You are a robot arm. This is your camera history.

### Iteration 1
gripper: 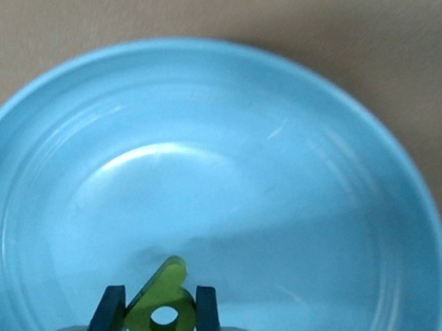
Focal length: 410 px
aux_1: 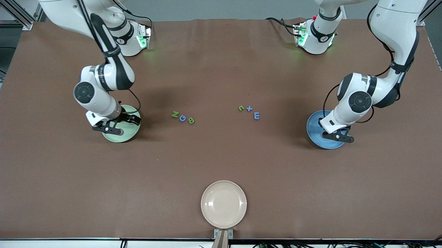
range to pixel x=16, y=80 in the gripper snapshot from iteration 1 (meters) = 0.168

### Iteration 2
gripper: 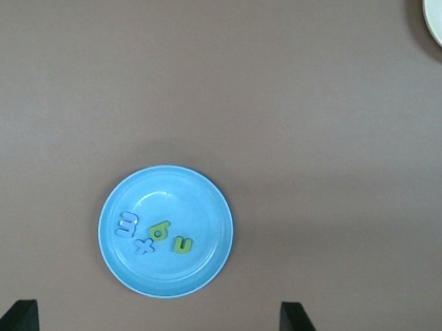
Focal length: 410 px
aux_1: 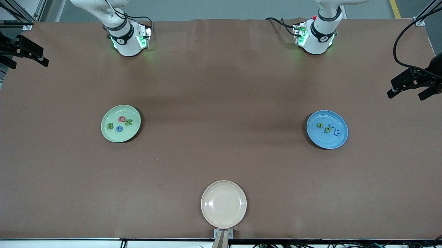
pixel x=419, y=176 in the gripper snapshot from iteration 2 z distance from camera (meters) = 0.689
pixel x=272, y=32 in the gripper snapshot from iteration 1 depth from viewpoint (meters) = 0.158
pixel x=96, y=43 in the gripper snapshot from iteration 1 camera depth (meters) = 0.163
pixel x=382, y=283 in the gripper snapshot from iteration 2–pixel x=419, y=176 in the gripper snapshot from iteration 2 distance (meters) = 0.183
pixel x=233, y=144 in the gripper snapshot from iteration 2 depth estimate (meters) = 0.638
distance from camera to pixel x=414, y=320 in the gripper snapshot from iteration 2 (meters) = 0.699
